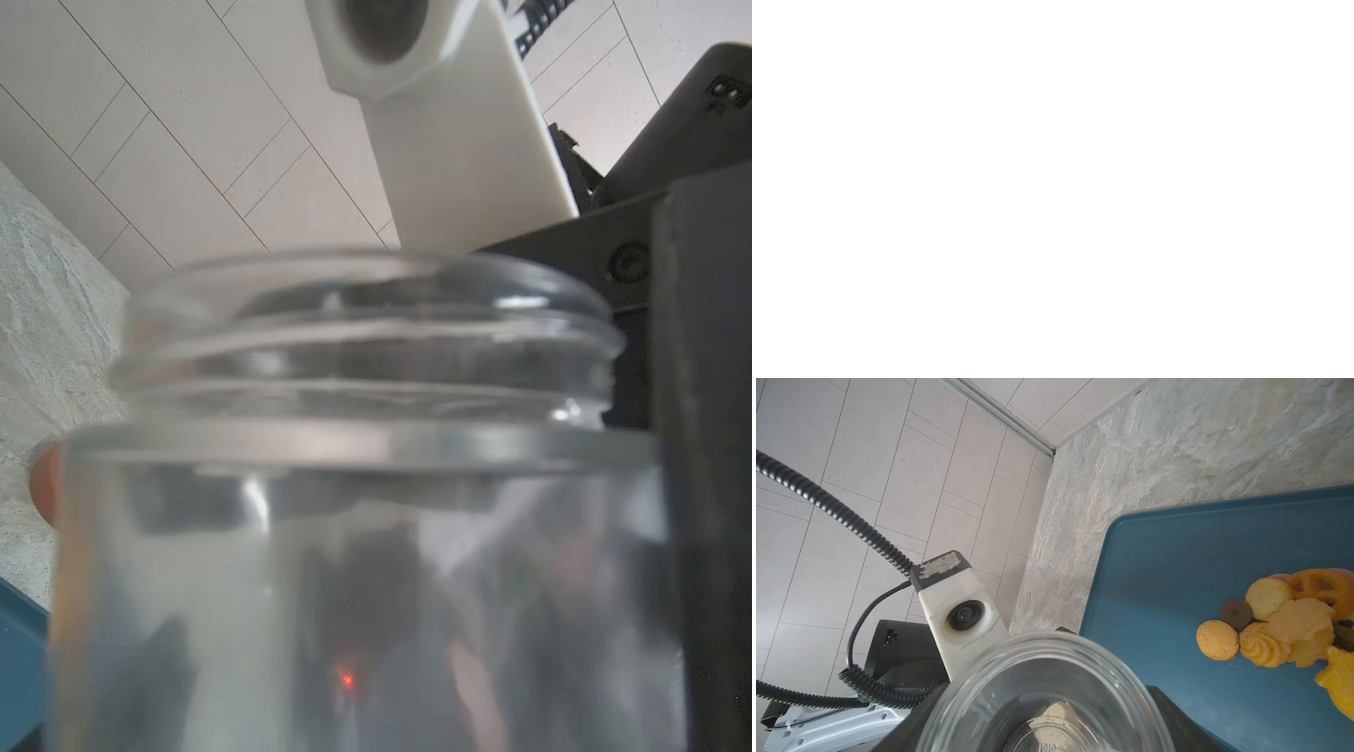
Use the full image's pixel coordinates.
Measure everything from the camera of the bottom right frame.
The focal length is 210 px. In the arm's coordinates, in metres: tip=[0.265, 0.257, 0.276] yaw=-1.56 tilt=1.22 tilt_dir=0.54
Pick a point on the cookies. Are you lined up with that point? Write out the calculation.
Cookies: pixel (1289, 628)
Going straight down, the gripper lands at: (1240, 697)
Error right in the image ≈ 0.063 m
Error up in the image ≈ 0.051 m
Image right, in the arm's axes = (cos(yaw), sin(yaw)) = (cos(-1.56), sin(-1.56)) = (0.011, -1.000)
Image up, in the arm's axes = (-sin(yaw), cos(yaw)) = (1.000, 0.011)
Move = error right × image right + error up × image up = 0.063 × (0.011, -1.000) + 0.051 × (1.000, 0.011) = (0.052, -0.062) m
Target = tip + move = (0.265, 0.257) + (0.052, -0.062) = (0.317, 0.195) m
Distance to move = √(0.052² + (-0.062)²) = 0.081 m
Lined up (within 0.02 m)? 0.081 ≥ 0.02, so no
